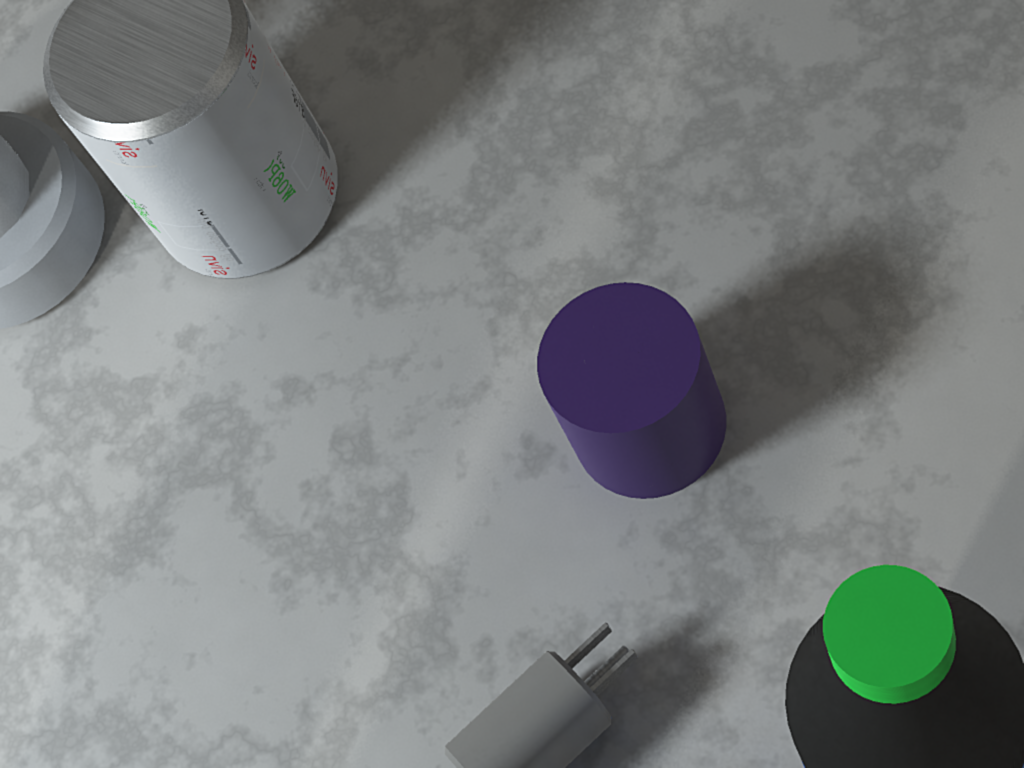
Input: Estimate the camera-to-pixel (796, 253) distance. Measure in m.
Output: I'd say 0.78 metres.
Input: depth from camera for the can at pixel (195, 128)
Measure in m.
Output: 0.74 metres or so.
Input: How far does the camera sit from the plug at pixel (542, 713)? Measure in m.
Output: Close to 0.69 metres.
